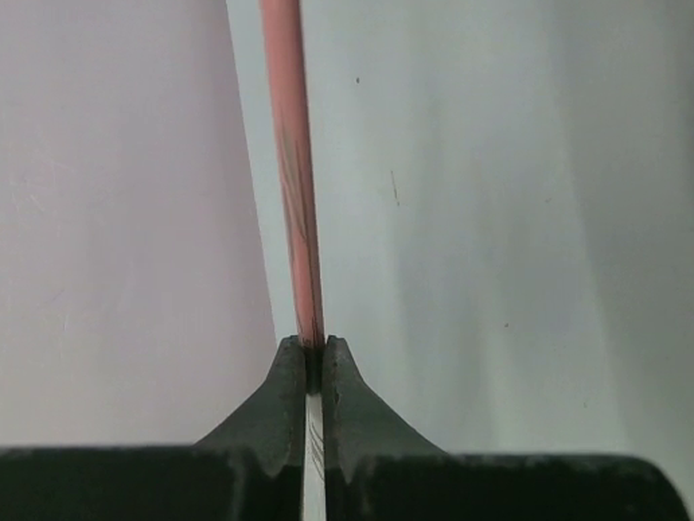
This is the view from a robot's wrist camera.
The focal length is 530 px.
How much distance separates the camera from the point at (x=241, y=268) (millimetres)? 617 millimetres
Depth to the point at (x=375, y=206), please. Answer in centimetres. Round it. 39 centimetres
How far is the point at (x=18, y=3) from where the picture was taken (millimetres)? 537 millimetres
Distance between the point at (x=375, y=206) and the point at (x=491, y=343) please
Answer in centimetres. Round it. 14 centimetres
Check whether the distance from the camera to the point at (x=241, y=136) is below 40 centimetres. Nope
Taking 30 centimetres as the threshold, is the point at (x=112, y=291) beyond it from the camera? Yep
